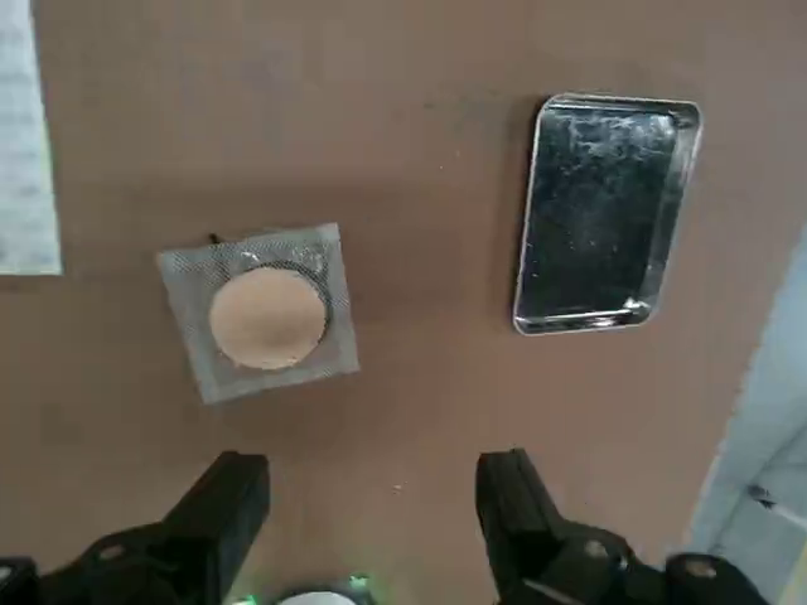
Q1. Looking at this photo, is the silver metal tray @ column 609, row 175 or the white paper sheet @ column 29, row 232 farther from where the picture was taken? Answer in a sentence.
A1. For the silver metal tray @ column 609, row 175 versus the white paper sheet @ column 29, row 232, the deeper object is the silver metal tray.

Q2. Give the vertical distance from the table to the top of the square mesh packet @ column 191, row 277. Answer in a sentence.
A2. The top of the square mesh packet @ column 191, row 277 is 0.127 m above the table.

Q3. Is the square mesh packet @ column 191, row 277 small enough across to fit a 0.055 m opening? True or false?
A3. False.

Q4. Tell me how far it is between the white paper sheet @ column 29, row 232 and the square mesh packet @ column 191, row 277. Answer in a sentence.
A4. As the crow flies, the white paper sheet @ column 29, row 232 to the square mesh packet @ column 191, row 277 is 0.185 m.

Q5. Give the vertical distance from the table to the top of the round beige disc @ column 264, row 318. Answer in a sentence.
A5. The top of the round beige disc @ column 264, row 318 is 0.129 m above the table.

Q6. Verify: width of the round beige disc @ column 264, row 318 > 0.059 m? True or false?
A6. True.

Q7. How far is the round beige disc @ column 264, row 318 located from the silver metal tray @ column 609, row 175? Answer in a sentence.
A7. The silver metal tray @ column 609, row 175 lies at a distance from the round beige disc @ column 264, row 318 of about 0.410 m.

